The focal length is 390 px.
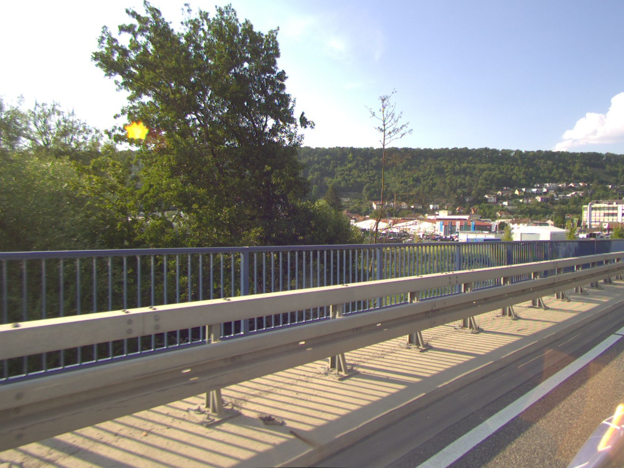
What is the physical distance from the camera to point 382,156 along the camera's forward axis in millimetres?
21343

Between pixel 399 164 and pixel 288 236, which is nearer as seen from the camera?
pixel 288 236

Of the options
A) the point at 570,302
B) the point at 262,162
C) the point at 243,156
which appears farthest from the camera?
the point at 243,156

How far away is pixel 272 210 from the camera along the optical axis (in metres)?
20.7

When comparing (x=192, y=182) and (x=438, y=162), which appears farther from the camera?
(x=438, y=162)

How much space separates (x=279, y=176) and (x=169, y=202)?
498 cm

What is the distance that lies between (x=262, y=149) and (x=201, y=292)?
695 centimetres

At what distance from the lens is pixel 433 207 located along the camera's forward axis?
21662 millimetres

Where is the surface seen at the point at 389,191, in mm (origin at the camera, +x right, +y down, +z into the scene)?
(4243, -2251, 21268)

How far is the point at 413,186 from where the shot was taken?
2216 centimetres

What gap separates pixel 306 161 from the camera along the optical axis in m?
16.9

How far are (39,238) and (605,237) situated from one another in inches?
797

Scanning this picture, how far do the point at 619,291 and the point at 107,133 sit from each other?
50.6 feet

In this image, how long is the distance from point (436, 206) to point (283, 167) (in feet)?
29.3

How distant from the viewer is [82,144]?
36837 mm

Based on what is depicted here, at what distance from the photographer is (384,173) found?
2265 cm

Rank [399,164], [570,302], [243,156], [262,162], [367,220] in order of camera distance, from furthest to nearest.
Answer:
[367,220]
[399,164]
[243,156]
[262,162]
[570,302]

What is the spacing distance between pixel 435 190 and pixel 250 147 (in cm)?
1070

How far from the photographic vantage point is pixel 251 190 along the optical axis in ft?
60.1

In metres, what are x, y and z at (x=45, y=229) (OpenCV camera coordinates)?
(-8.86, -0.16, 12.66)

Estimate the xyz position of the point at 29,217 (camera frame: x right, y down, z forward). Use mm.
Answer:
(-9668, -556, 13015)

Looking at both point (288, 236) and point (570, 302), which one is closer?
point (570, 302)

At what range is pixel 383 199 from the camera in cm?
2277
